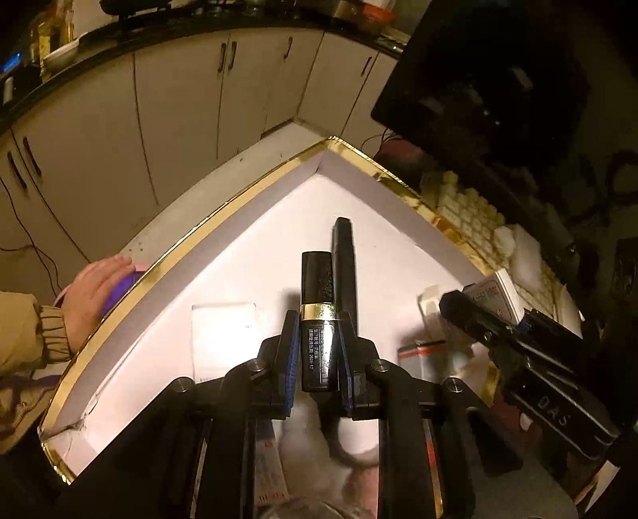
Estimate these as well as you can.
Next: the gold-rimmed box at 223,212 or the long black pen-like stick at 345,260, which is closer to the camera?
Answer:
the gold-rimmed box
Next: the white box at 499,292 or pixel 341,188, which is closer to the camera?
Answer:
the white box at 499,292
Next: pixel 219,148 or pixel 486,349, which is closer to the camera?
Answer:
pixel 486,349
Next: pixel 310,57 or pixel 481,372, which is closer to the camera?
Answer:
pixel 481,372
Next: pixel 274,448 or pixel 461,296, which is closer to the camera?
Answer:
pixel 274,448
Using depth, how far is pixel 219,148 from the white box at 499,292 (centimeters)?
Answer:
120.8 cm
